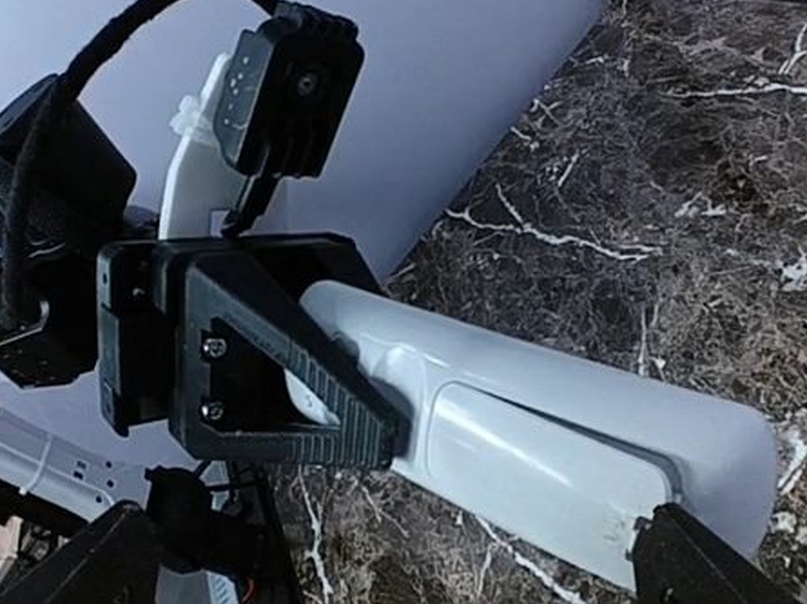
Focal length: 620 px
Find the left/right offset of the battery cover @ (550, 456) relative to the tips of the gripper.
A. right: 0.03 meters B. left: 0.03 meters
A. right: 0.03 meters
